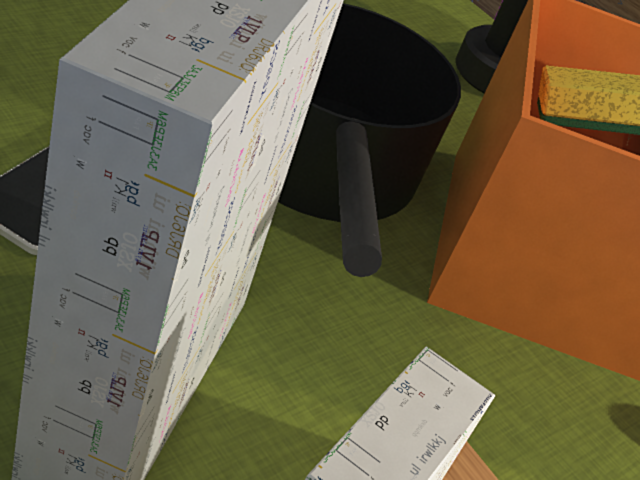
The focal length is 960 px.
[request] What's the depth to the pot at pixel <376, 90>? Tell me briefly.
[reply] Depth: 837 mm.
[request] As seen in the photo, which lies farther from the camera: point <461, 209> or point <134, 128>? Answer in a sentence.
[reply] Point <461, 209> is the more distant one.
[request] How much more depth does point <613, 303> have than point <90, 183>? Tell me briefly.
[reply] 311 mm more distance.
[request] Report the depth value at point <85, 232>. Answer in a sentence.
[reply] Point <85, 232> sits about 367 mm away.
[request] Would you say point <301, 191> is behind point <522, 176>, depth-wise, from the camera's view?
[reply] yes
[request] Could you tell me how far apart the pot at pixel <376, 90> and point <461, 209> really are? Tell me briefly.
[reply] Looks like 184 mm.
